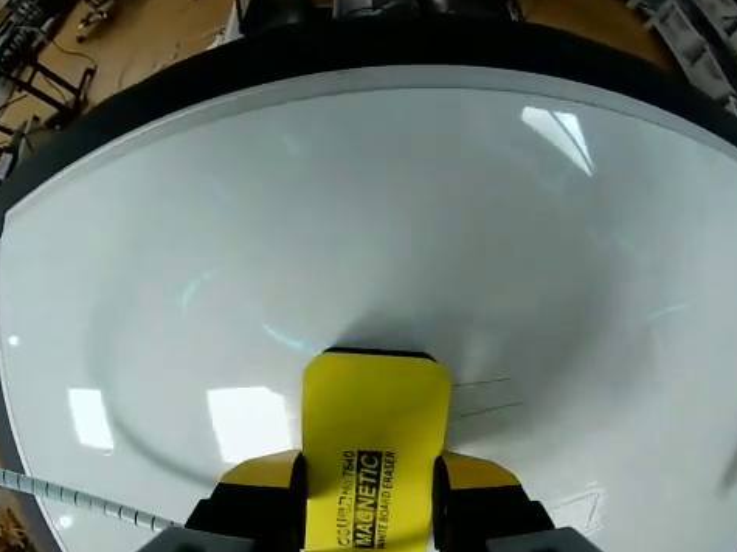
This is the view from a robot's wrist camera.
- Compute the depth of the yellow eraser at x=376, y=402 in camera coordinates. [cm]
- Roughly 9.4 cm.
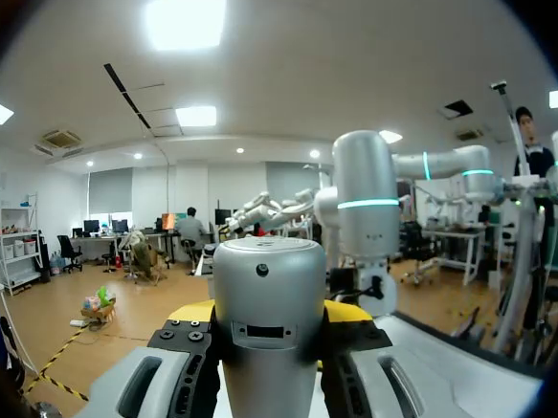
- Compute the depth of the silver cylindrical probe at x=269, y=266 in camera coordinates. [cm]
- Roughly 7.0 cm.
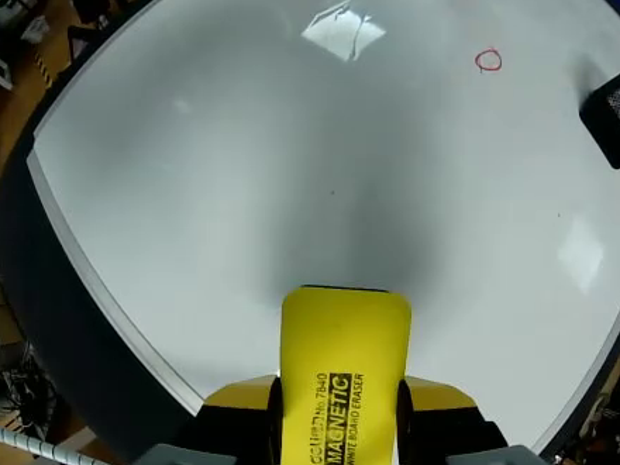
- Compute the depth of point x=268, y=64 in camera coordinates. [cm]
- Roughly 19.8 cm.
